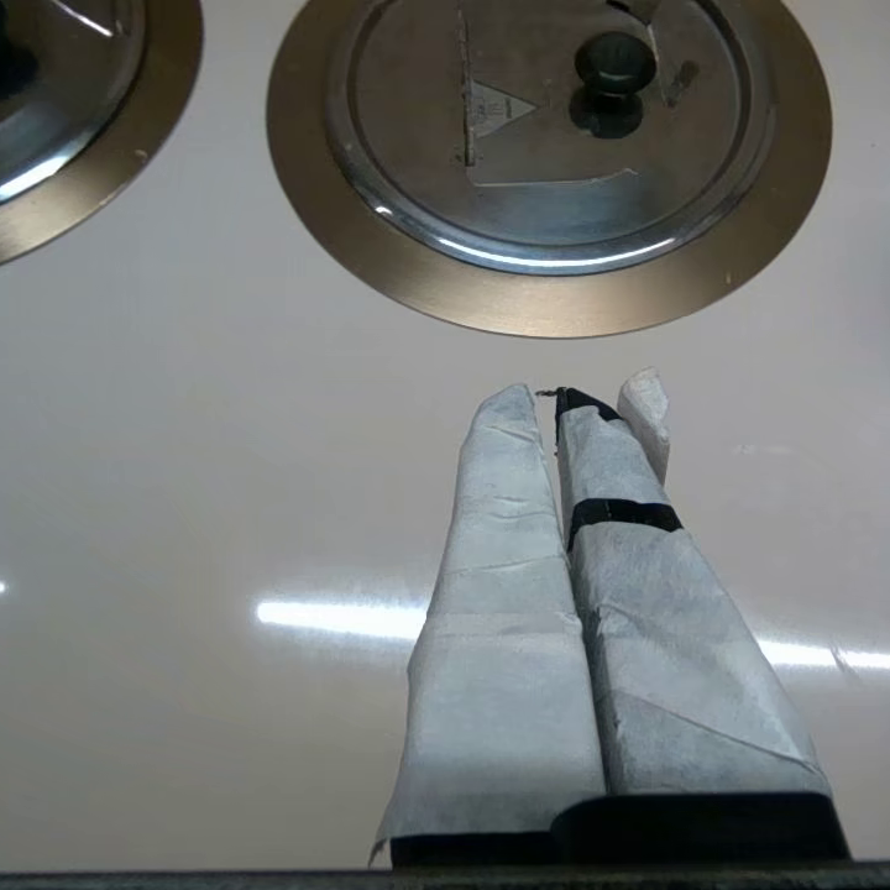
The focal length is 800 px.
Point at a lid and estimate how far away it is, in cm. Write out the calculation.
Pixel: (551, 121)
Edges: (330, 137), (769, 137)
Apparent size = 769 − 330 = 439 px
Actual size ≈ 22.1 cm
Depth = focal length × actual size / apparent size = 800 × 22.1 / 439 = 40.3 cm
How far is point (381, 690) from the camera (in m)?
0.306
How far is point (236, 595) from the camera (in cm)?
31.8
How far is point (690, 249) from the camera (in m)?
0.380
